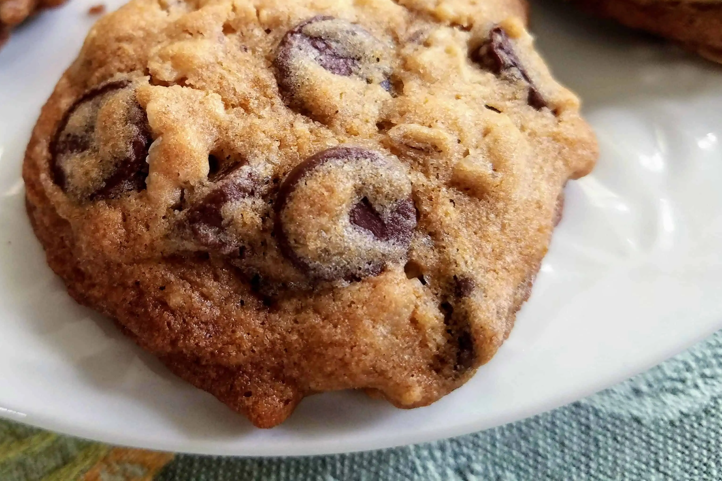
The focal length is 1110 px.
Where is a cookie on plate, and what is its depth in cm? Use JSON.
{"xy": [309, 165], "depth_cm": 11.9}
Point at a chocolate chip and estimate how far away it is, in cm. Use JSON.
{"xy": [346, 213], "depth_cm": 11.7}
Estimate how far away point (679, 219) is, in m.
0.130
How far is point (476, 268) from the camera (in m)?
0.120
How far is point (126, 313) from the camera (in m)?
0.123
